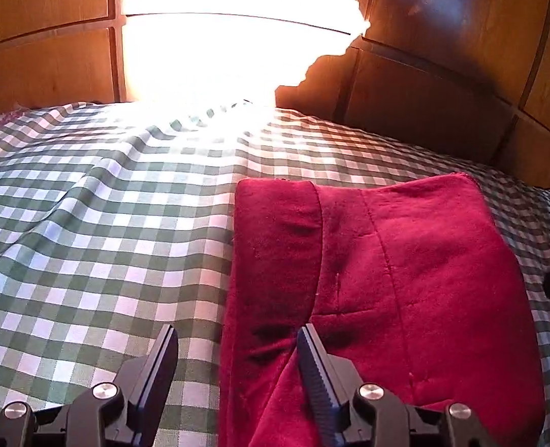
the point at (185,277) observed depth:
213 mm
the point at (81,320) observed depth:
170 mm
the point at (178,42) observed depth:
430 mm
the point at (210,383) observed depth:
156 mm
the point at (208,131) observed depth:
362 mm
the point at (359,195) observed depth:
214 mm
